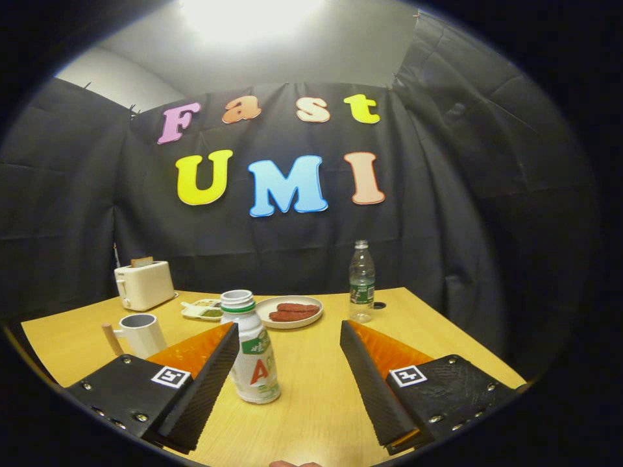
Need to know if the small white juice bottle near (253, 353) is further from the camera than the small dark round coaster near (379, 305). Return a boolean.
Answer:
false
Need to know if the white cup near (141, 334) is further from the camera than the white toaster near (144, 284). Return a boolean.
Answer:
false
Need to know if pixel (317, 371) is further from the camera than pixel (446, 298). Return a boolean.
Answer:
false
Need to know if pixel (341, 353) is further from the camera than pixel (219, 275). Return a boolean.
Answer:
false
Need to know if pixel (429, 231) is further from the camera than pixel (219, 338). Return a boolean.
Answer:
true
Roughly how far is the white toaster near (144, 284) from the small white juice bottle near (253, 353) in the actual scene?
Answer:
55.9 cm
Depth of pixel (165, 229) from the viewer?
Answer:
83.1 cm
